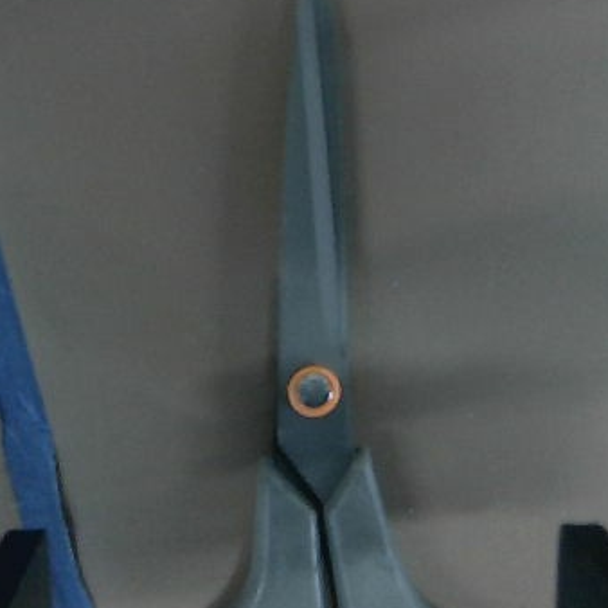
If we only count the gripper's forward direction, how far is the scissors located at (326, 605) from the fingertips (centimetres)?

1.4 cm

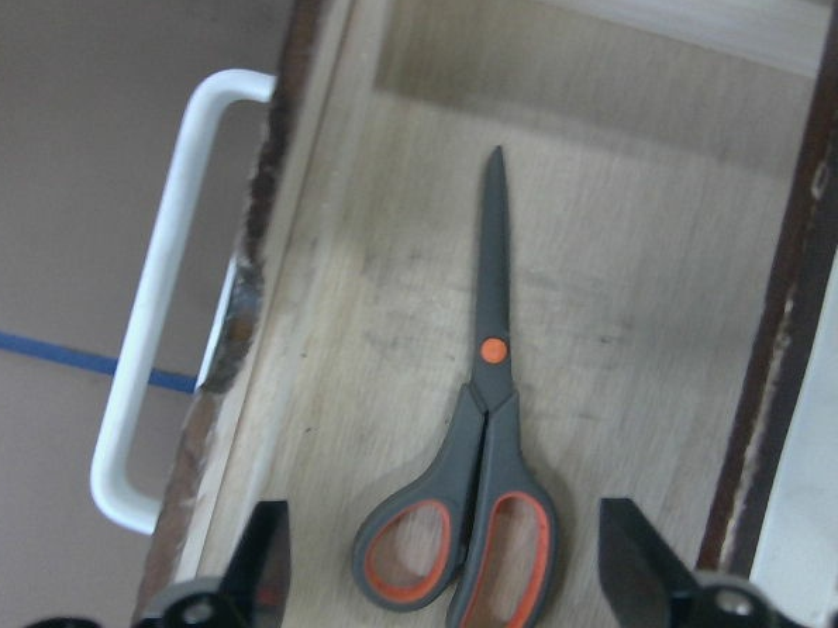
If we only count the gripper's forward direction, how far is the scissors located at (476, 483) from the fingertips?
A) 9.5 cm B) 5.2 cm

A

